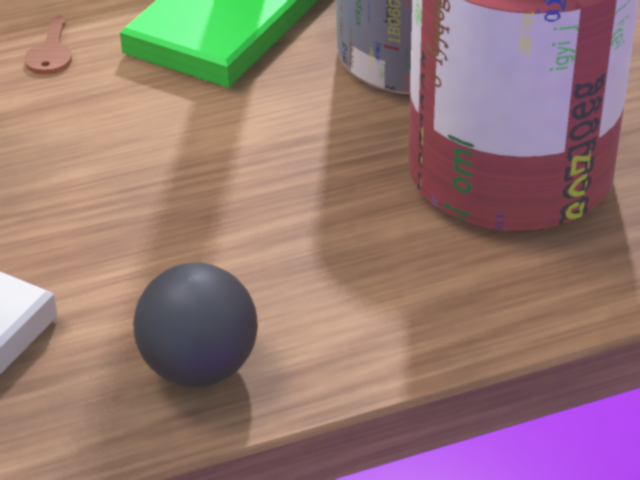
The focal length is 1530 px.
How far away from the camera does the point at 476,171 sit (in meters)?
0.57

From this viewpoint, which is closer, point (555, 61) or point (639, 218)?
point (555, 61)

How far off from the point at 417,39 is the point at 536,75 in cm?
5.0

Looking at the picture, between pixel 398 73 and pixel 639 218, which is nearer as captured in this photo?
pixel 639 218

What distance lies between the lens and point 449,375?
537 mm

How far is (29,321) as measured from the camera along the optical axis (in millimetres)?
544

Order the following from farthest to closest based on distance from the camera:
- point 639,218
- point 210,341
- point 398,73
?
point 398,73 → point 639,218 → point 210,341

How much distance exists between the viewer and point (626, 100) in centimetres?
65.6

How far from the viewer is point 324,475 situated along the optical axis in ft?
1.75

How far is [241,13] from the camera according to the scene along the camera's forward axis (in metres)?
0.69

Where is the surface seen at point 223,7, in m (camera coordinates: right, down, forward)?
(-0.043, -0.105, 0.688)

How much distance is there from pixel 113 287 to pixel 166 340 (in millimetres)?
72

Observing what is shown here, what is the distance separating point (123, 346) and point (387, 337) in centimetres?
9.5

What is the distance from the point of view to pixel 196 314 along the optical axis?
0.51m

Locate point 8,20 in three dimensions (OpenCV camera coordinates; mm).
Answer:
(-145, -102, 711)

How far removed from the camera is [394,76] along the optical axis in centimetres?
65.1

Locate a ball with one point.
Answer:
[195, 324]

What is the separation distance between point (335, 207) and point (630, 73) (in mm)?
157
